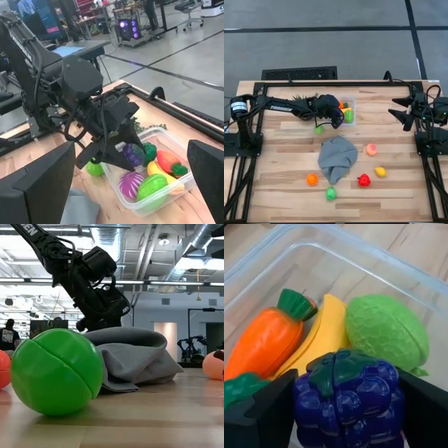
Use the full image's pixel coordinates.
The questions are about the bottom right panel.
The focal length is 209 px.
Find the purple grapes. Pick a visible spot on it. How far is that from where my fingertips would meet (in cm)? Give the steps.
Where the fingertips would meet: at (342, 377), depth ≈ 11.0 cm
Purple grapes: at (348, 400), depth ≈ 7.2 cm
Forward = object depth - fingertip depth = 7.2 - 11.0 = -3.8 cm
Right of the fingertips ≈ -0.2 cm
Down from the fingertips ≈ 0.2 cm
Total distance = √(forward² + right² + down²) = √((-3.8)² + (-0.2)² + 0.2²) = 3.8 cm
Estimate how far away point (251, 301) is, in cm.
20.1
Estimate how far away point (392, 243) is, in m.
0.24
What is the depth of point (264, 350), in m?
0.14
